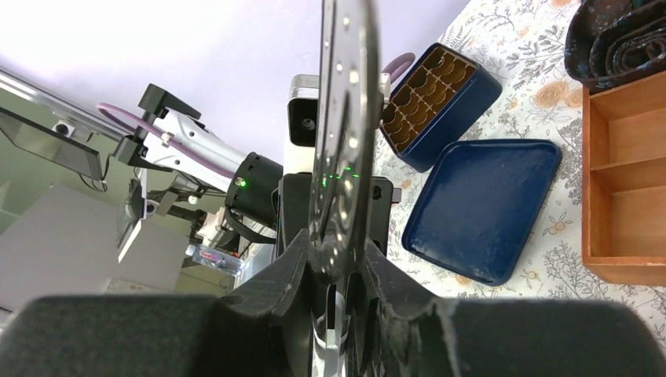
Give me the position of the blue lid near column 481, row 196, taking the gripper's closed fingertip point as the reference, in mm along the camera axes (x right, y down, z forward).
[193, -13, 298]
